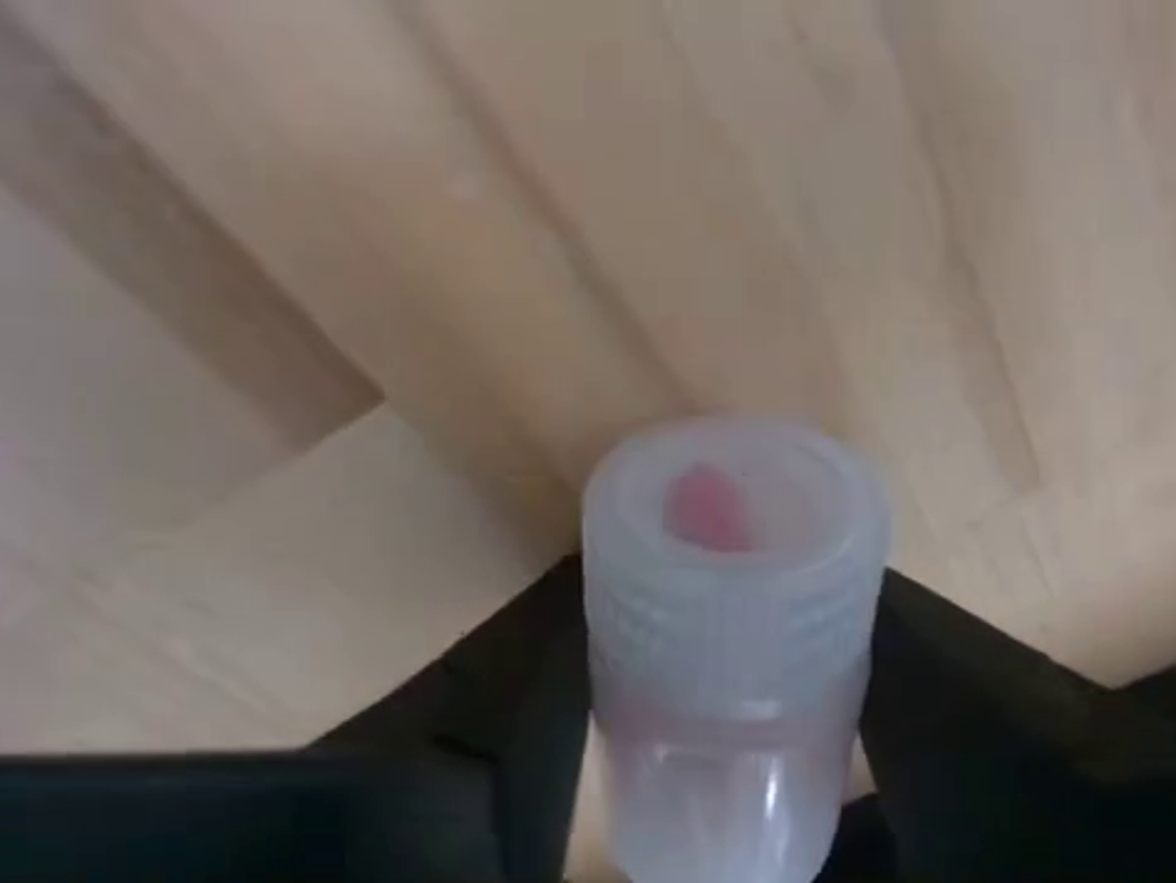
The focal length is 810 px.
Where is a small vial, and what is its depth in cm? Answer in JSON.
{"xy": [738, 512], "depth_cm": 8.5}
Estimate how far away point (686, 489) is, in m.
0.085
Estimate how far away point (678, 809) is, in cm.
9.1
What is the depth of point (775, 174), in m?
0.079
